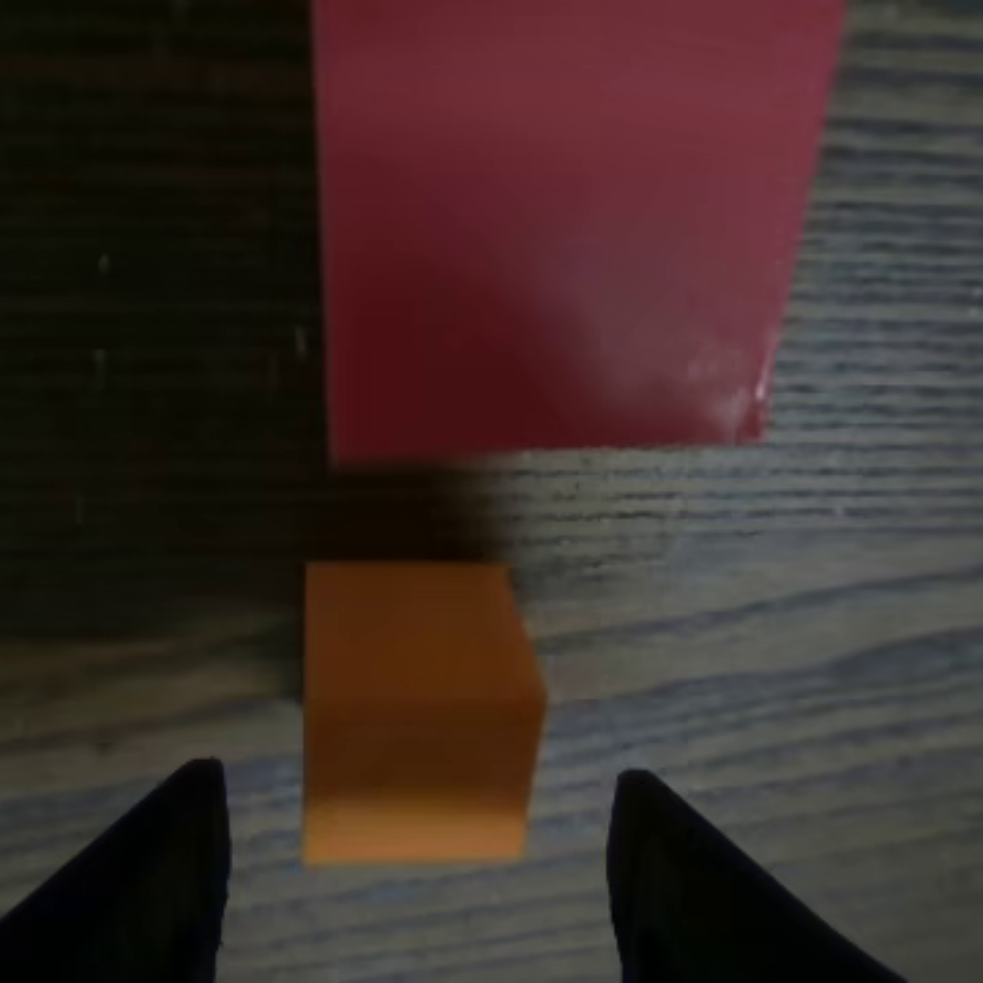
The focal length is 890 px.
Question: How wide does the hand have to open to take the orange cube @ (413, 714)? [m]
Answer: 0.024 meters

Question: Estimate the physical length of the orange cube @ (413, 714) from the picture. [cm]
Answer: 3.5 centimeters

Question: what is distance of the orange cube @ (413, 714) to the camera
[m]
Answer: 0.089 meters

